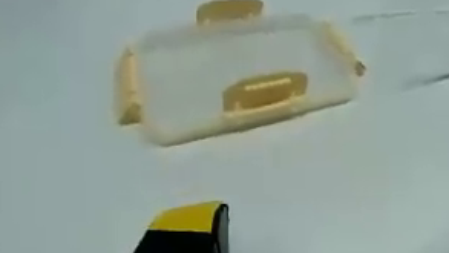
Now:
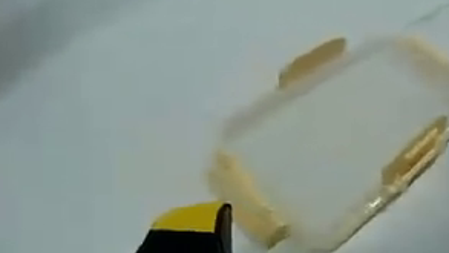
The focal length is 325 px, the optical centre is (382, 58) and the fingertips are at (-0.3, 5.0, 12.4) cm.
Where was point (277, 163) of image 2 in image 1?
[164, 71]
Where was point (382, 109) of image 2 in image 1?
[269, 66]
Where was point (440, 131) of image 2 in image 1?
[297, 87]
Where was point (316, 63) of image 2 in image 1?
[234, 15]
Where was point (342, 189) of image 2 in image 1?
[199, 107]
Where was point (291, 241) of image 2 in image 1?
[141, 127]
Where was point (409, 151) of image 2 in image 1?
[250, 85]
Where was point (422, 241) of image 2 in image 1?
[238, 170]
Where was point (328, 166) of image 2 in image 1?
[199, 88]
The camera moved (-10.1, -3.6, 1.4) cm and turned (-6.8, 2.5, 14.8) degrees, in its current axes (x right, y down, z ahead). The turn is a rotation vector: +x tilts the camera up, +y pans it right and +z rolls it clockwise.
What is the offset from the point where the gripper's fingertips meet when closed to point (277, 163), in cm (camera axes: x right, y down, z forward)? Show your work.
In image 1: (164, 71)
Lens distortion: too large to triangulate
Depth by eye ≈ 18.9 cm
Right of the camera ≈ -6.6 cm
Down from the camera ≈ 6.6 cm
Offset = (right, down, depth) - fingertips = (-6.6, 6.6, 18.9) - (-0.3, 5.0, 12.4) = (-6.3, 1.6, 6.5) cm
Is that point where the fingertips would close? no
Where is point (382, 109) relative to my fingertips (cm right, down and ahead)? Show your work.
In image 1: (269, 66)
Lens distortion: small
With the camera's turn undone = (269, 66) rotated by (6.8, -2.5, -14.8) degrees = (254, 59)
Disparity in x = 254 - 382 = -128 px
Pixels from centre = 254 - 382 = -128 px
Depth = (focal length × move right - pixels from centre × move ahead) / disparity = (325 × (-10.1) - (-128) × 1.4) / (-128) = (-3282.5 - (-179.2)) / (-128) = -3103.3 / (-128) = 24.2 cm
Right of the camera = (x - centre x) × depth / focal length = (382 - 382) × 24.2 / 325 = 0.0 cm
Down from the camera = (y - centre y) × depth / focal length = (109 - 58) × 24.2 / 325 = 3.8 cm
Offset = (right, down, depth) - fingertips = (0.0, 3.8, 24.2) - (-0.3, 5.0, 12.4) = (0.3, -1.2, 11.8) cm
Is that point where the fingertips would close? no
